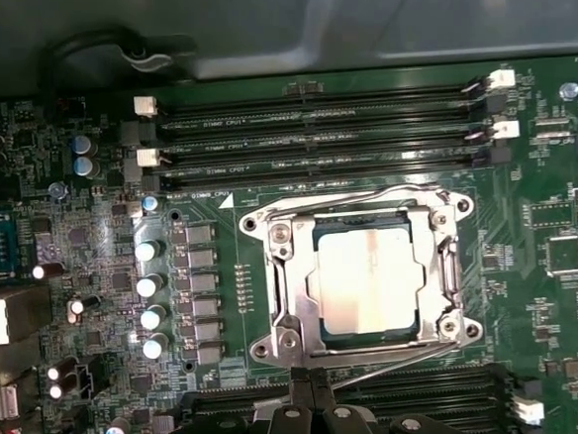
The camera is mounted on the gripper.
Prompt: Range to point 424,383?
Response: 17.3 cm.

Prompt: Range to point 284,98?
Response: 16.8 cm.

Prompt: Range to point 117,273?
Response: 16.8 cm.

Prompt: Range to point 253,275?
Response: 17.2 cm.

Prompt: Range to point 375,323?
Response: 16.6 cm.

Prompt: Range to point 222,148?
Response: 16.9 cm.

